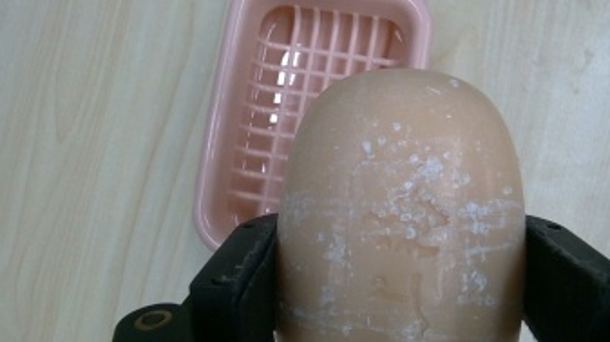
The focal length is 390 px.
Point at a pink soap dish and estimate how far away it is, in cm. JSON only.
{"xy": [299, 42], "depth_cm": 17.6}
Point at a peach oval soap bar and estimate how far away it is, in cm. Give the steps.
Position in the image: (400, 227)
Endpoints: (279, 251), (522, 251)
Size in the image = 522 - 279 = 243 px
True size ≈ 5.0 cm
Depth = focal length * true size / size in the image = 390 * 5.0 / 243 = 8.0 cm
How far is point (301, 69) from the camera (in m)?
0.176
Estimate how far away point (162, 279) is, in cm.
19.5
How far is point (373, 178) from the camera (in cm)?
7.5
